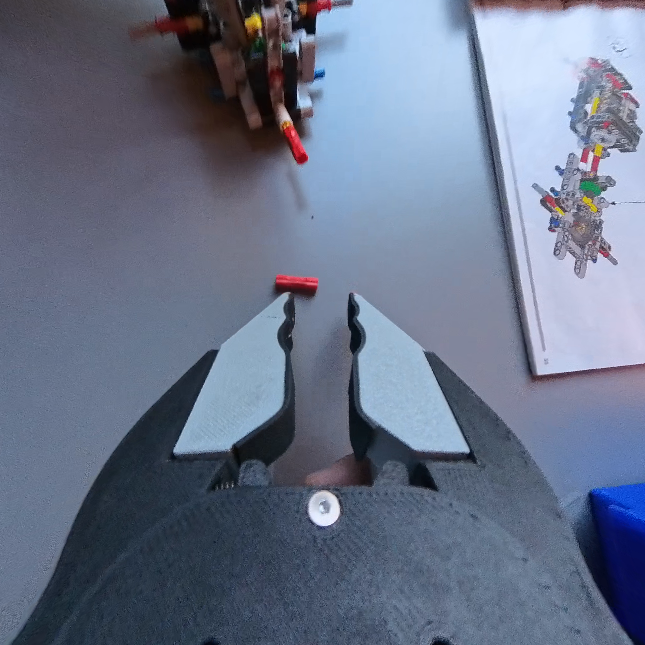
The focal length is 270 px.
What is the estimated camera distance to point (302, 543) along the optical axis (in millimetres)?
45

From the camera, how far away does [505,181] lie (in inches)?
6.87

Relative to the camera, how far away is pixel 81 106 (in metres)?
0.162

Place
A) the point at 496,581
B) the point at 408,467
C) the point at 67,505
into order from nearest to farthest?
the point at 496,581 → the point at 408,467 → the point at 67,505

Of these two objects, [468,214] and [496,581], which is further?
[468,214]

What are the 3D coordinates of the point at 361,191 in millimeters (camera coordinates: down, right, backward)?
(-82, 24, -170)

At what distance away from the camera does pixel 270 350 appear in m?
0.094

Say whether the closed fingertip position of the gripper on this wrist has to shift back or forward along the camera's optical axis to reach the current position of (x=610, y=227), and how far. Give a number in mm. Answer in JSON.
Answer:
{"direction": "forward", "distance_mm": 25}

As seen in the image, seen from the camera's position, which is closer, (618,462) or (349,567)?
(349,567)

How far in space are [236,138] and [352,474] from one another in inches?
8.30

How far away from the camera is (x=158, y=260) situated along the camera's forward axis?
0.510 feet

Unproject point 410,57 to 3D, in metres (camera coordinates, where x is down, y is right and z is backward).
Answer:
(-0.179, 0.059, -0.183)

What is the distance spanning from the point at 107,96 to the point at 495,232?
25.4cm

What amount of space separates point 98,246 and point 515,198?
254mm

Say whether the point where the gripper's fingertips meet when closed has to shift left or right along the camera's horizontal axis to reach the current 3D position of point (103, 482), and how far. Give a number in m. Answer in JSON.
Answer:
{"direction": "left", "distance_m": 0.046}

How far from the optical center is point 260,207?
0.538 ft

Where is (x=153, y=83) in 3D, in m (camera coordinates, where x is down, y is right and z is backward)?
(-0.147, -0.104, -0.167)

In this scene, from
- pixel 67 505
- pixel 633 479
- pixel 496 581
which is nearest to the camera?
pixel 496 581

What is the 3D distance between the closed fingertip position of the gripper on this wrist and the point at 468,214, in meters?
0.111

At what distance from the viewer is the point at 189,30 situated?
15.0 cm

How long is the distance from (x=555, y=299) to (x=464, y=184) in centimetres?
9.2

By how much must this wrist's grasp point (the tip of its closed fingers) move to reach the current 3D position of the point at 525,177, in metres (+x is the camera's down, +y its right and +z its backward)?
(-0.080, 0.132, -0.023)

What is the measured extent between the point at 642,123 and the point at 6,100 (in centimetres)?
40.6

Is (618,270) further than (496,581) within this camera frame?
Yes

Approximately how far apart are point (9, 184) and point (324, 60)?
20.3 cm

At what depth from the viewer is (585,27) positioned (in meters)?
0.192

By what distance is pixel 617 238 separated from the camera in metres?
0.177
